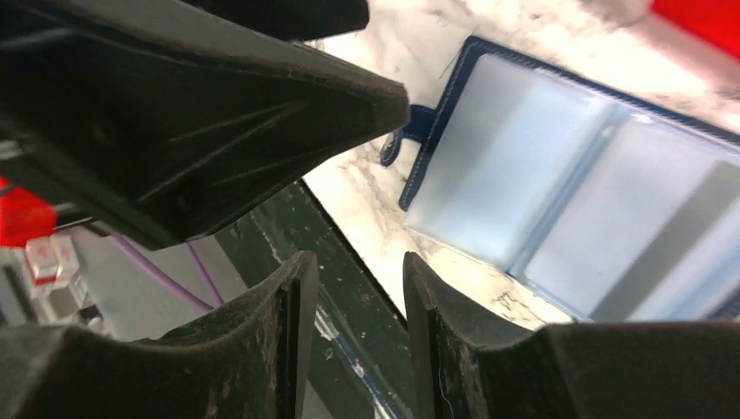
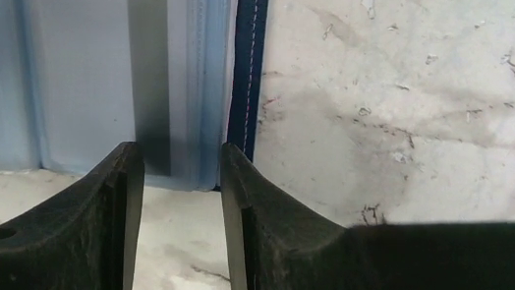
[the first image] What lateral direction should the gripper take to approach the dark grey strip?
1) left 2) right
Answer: 2
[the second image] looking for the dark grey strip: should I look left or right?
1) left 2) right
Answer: 1
